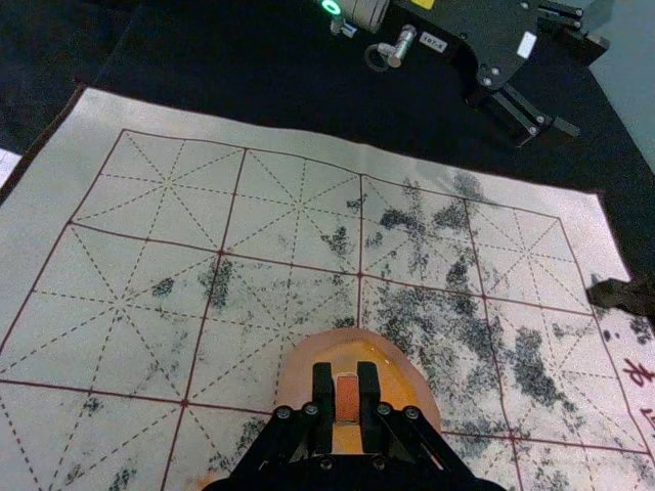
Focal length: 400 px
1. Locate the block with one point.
x=347, y=397
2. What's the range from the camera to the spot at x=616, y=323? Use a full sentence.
Looking through the camera, the spot at x=616, y=323 is about 321 mm away.
